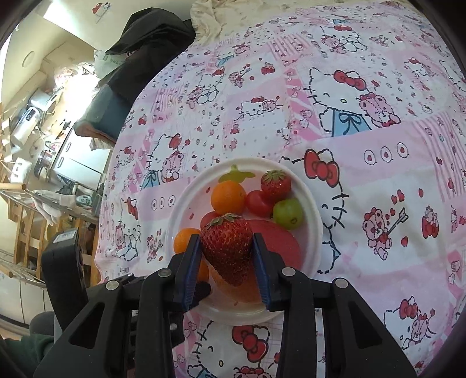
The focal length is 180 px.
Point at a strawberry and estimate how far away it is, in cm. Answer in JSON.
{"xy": [227, 238], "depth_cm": 10.4}
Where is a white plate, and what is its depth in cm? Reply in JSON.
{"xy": [191, 206], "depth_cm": 25.4}
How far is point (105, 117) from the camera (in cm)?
42.4
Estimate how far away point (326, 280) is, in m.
0.136
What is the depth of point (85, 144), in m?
1.916
